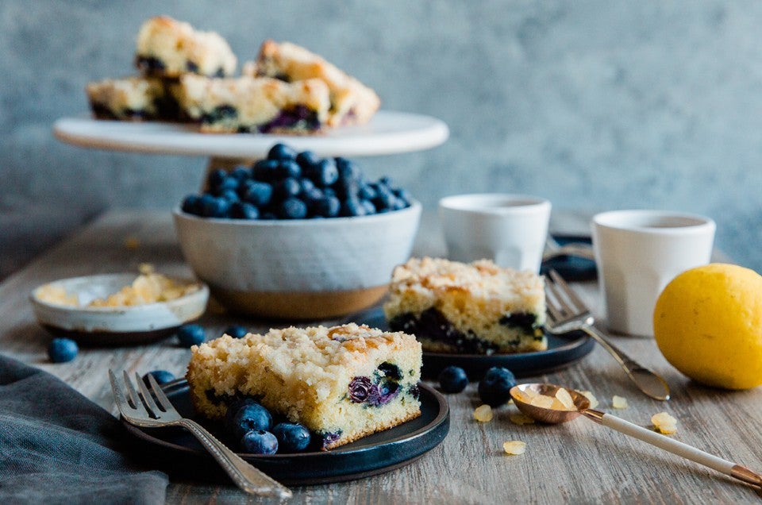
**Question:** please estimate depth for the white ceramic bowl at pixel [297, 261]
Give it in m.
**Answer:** 0.759m

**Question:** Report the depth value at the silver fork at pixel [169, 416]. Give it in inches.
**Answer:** 22.7in

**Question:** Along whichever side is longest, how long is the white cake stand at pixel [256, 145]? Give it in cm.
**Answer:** 26.3cm

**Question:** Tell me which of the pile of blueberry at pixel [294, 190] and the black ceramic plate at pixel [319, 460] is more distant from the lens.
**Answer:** The pile of blueberry

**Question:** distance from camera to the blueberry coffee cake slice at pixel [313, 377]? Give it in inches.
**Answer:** 21.8in

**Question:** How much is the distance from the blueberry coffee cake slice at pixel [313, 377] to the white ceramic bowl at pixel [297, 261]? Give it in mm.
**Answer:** 212mm

